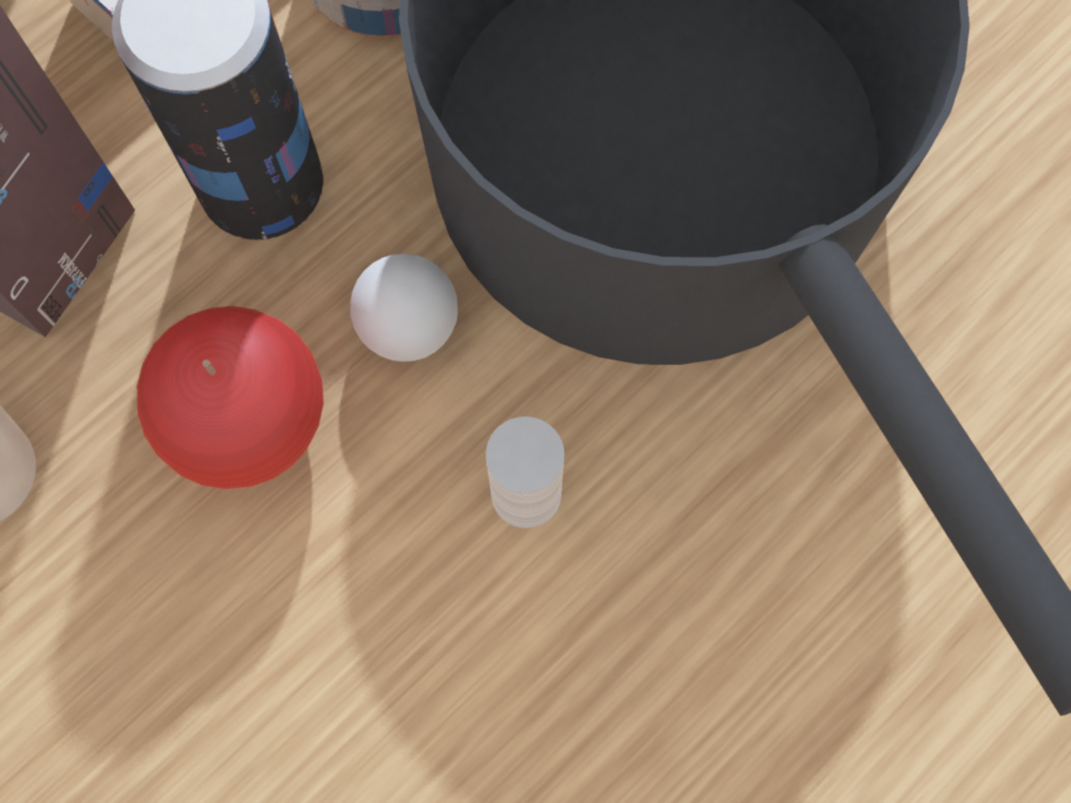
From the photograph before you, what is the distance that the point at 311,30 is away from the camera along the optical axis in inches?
24.38

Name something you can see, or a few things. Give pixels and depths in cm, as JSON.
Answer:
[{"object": "cylinder", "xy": [525, 471], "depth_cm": 49.7}]

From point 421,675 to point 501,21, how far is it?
0.933 feet

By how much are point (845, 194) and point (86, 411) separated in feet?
1.074

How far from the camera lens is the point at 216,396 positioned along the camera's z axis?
1.656ft

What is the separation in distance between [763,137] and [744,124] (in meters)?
0.010

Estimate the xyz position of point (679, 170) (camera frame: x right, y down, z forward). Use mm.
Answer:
(61, -98, 595)

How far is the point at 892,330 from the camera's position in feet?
1.482

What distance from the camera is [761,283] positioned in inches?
19.33

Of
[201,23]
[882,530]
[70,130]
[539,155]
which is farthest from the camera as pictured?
[539,155]

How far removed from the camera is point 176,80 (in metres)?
0.464

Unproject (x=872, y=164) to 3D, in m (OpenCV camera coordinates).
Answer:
(0.143, -0.101, 0.596)

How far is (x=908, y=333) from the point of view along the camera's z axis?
22.79 inches

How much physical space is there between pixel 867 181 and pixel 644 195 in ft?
0.311

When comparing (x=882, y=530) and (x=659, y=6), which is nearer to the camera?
(x=882, y=530)

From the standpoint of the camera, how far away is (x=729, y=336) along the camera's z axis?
0.547 metres

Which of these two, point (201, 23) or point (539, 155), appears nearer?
point (201, 23)

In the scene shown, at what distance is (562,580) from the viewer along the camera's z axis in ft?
1.803
